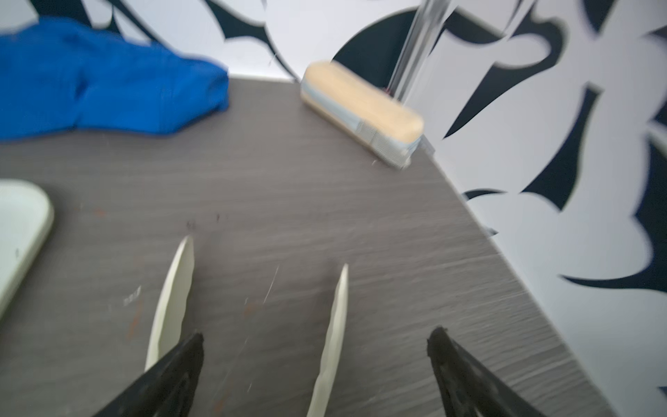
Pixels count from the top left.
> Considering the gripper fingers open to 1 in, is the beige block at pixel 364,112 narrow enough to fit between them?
nope
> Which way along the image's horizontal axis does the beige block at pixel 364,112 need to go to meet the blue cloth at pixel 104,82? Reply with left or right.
left
